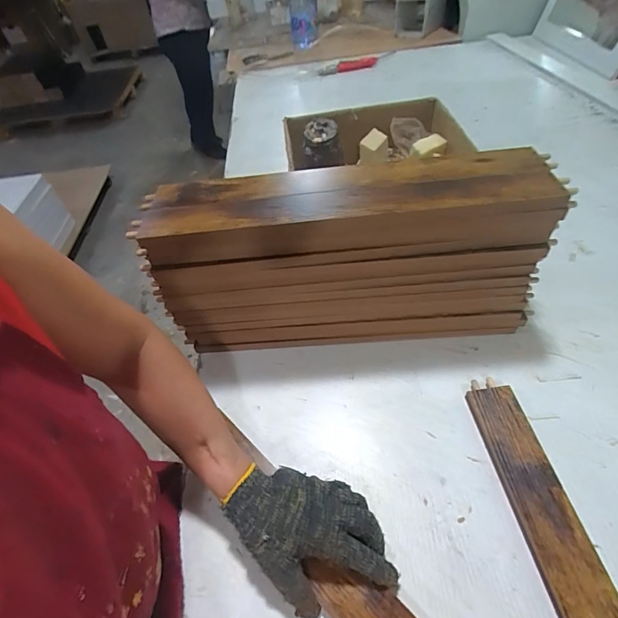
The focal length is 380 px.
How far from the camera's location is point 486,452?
0.44 meters

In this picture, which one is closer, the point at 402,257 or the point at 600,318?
the point at 402,257

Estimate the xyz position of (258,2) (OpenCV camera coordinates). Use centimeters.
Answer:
(-27.5, -168.5, 210.5)

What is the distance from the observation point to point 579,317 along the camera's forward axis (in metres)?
0.54

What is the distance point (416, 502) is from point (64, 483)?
13.80 inches

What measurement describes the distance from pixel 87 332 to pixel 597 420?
0.55 m

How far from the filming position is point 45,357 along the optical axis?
207 millimetres

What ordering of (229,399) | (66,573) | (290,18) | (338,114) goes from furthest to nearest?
(290,18) → (338,114) → (229,399) → (66,573)

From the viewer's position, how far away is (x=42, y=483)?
6.75 inches

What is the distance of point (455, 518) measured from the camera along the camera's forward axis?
401 millimetres

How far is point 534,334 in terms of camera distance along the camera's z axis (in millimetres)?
537

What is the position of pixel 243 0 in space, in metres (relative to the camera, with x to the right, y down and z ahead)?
(-0.384, -1.815, 2.255)

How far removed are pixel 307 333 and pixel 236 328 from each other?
99 mm

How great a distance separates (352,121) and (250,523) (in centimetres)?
75.0

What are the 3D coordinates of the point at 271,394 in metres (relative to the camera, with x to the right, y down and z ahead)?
(-0.050, 0.115, 0.517)

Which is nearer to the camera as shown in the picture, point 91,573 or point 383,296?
point 91,573

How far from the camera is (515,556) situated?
37.4cm

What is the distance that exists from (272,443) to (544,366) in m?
0.37

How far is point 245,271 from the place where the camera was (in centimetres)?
45.5

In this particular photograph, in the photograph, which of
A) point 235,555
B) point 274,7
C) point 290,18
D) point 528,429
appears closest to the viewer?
point 235,555

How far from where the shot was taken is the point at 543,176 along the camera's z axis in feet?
1.38

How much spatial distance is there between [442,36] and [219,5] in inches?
57.44
